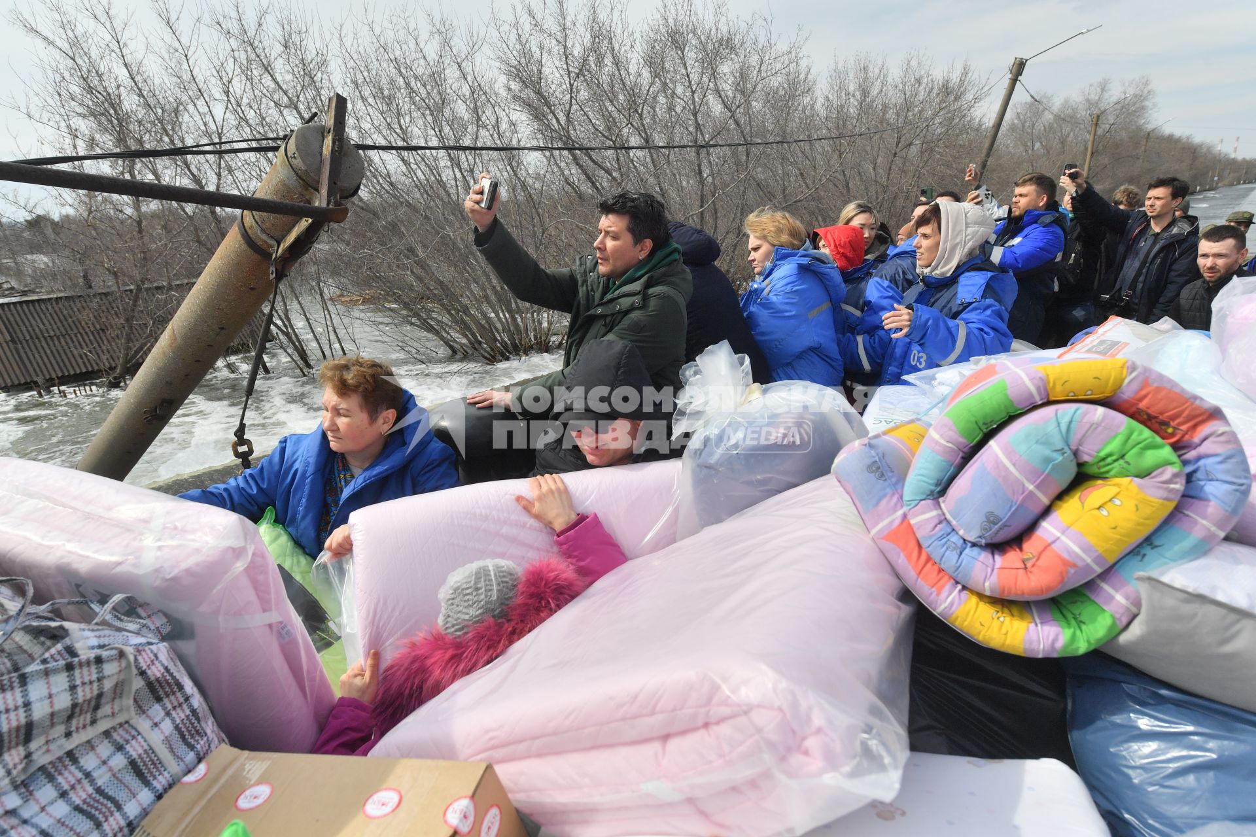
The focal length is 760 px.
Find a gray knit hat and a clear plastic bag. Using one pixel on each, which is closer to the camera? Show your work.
Gray knit hat: pixel (476, 595), depth ≈ 170.4 cm
Clear plastic bag: pixel (751, 435), depth ≈ 195.0 cm
Comparison: 170.4 < 195.0
Closer to the camera: gray knit hat
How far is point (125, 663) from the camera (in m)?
1.142
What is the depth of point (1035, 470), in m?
1.287
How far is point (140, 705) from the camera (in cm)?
114.9
